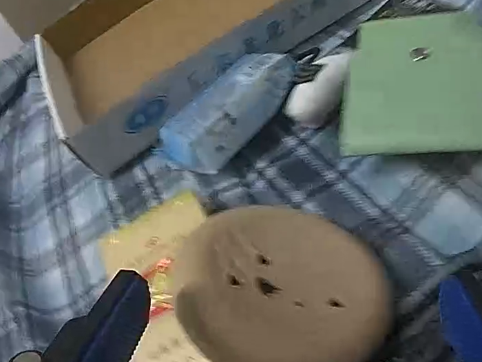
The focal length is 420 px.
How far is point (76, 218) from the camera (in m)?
0.24
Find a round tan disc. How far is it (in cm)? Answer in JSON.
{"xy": [286, 295], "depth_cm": 14.1}
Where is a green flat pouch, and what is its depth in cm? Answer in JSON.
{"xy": [420, 88], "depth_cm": 18.9}
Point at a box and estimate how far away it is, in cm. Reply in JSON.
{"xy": [213, 19], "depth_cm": 31.9}
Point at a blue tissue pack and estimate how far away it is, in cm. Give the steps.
Location: (227, 116)
Edge pixels: (173, 166), (282, 55)
Size in pixels = √((282 - 173)² + (166 - 55)²) = 156 px
Actual size ≈ 8.1 cm
Depth = focal length × actual size / size in pixels = 420 × 8.1 / 156 = 21.8 cm
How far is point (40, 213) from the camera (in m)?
0.25
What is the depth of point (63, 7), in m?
1.02
